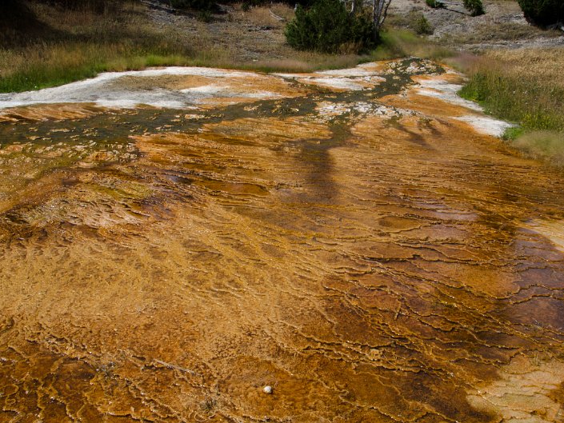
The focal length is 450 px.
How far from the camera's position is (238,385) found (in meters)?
2.63

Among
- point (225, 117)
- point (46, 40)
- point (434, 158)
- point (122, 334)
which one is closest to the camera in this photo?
point (122, 334)

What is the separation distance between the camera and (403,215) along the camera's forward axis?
4.78 metres

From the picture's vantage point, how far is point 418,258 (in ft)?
13.2

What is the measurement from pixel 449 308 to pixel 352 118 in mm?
5667

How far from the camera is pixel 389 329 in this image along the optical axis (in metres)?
3.15

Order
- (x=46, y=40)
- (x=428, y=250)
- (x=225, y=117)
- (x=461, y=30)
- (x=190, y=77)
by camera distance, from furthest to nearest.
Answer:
(x=461, y=30)
(x=46, y=40)
(x=190, y=77)
(x=225, y=117)
(x=428, y=250)

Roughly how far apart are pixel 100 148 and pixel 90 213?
2.03 m

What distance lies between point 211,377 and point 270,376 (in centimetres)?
35

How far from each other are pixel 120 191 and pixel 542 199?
5.05 meters

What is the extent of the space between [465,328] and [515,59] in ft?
54.6

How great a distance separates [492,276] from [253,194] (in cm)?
258

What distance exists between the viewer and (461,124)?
862cm

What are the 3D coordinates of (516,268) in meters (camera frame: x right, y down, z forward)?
(2.10, 0.51, 3.98)

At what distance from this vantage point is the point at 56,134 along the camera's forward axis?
21.9 feet

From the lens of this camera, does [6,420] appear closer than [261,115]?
Yes

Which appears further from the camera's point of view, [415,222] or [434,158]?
[434,158]

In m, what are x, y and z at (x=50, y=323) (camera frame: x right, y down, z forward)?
(-1.58, 0.76, 3.04)

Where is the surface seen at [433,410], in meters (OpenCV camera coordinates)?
(0.86, 1.13, 2.53)

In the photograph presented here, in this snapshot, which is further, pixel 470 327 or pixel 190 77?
pixel 190 77

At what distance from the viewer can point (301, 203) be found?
16.2 ft

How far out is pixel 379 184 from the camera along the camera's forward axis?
5.56 metres

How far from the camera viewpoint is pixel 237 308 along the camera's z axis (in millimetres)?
3261
